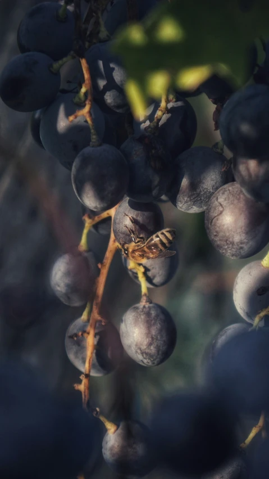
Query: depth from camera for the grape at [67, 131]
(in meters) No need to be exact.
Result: Its depth is about 0.15 meters.
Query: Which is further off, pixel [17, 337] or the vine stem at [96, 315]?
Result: The more distant is pixel [17, 337].
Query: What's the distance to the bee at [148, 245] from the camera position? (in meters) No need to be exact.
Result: Estimated at 0.15 meters.
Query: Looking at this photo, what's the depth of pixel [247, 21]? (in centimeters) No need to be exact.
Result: 9 centimeters or so.
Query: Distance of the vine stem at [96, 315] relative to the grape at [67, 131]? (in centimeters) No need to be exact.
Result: Approximately 5 centimeters.
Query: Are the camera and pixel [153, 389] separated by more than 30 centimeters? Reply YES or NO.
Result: NO
